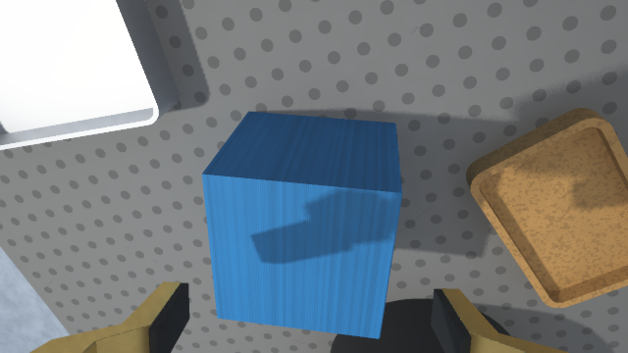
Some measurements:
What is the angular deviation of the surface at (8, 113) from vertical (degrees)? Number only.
90

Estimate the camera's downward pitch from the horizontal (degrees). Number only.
60

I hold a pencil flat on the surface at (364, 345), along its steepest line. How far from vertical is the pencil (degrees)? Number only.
4

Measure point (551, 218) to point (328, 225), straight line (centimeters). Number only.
12.1

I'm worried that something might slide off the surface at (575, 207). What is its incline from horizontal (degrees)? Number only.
0

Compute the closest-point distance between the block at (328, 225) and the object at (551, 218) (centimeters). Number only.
3.6

